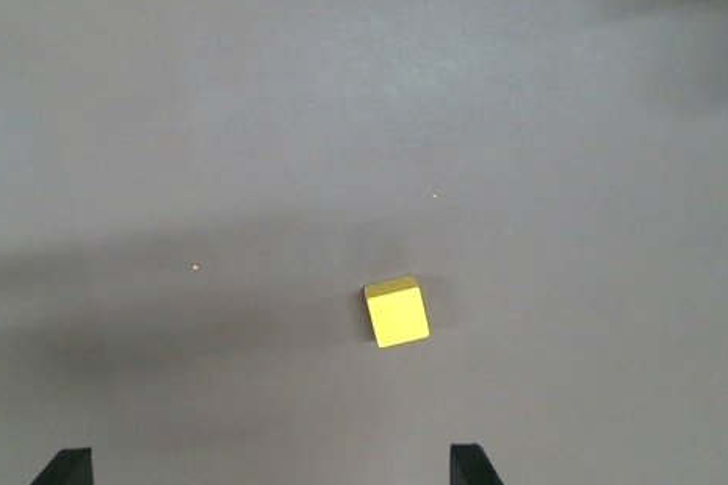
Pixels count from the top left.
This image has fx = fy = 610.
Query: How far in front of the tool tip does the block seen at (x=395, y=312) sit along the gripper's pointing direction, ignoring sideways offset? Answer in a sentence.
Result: Counting only the direction the gripper points, the block seen at (x=395, y=312) is ahead of the jaw tips by 38.9 cm.
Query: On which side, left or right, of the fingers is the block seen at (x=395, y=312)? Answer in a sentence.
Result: The block seen at (x=395, y=312) is positioned to the gripper's right.
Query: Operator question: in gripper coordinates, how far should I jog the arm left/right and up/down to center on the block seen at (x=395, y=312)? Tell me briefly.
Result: Shift 9.1 cm to the right and 5.5 cm down.
